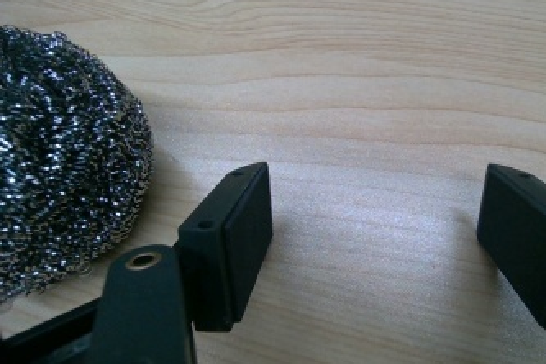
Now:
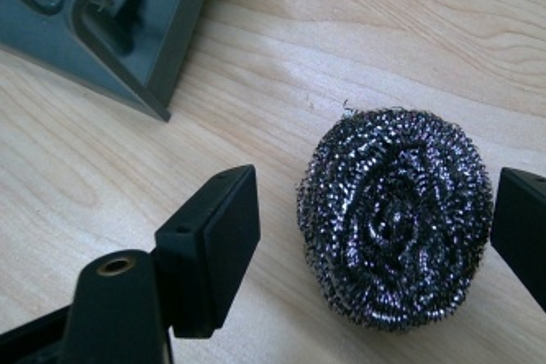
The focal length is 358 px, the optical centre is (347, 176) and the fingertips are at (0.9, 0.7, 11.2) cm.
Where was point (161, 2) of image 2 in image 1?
out of view
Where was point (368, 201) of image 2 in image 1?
out of view
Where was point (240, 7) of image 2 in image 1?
out of view
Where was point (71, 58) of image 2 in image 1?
out of view
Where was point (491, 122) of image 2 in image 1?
[203, 68]
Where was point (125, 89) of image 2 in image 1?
out of view
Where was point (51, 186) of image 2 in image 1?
out of view
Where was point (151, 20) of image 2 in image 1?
out of view
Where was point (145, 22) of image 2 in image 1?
out of view
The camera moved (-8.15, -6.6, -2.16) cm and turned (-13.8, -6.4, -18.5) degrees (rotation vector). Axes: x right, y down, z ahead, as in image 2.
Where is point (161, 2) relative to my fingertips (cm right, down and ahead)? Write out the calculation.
Match in image 1: out of view, so can't triangulate
Depth by eye ≈ 13.1 cm
Right of the camera ≈ -6.9 cm
Down from the camera ≈ -6.5 cm
From the fingertips = (right, down, depth) − fingertips = (-6.9, -6.5, 13.1) − (0.9, 0.7, 11.2) = (-7.8, -7.2, 1.9) cm
If I closed now, would that point be between the fingertips? no
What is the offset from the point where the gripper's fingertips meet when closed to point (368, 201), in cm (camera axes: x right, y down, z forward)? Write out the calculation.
Match in image 1: out of view, so can't triangulate
Depth by eye ≈ 10.1 cm
Right of the camera = (x − centre x) × depth / focal length = (368 − 347) × 10.1 / 358 = 0.6 cm
Down from the camera = (y − centre y) × depth / focal length = (201 − 176) × 10.1 / 358 = 0.7 cm
From the fingertips = (right, down, depth) − fingertips = (0.6, 0.7, 10.1) − (0.9, 0.7, 11.2) = (-0.3, 0.0, -1.1) cm
If I closed now, would that point be between the fingertips? yes
